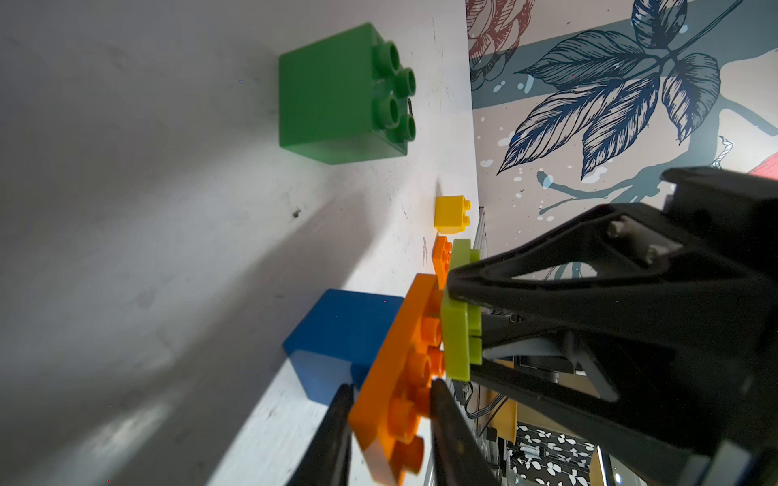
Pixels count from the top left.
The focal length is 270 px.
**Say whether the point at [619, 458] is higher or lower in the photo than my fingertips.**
lower

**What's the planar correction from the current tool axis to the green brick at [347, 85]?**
left by 13 mm, up by 89 mm

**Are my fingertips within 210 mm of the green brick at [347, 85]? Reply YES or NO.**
YES

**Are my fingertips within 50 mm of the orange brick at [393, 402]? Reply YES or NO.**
YES

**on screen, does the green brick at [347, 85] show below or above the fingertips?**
above

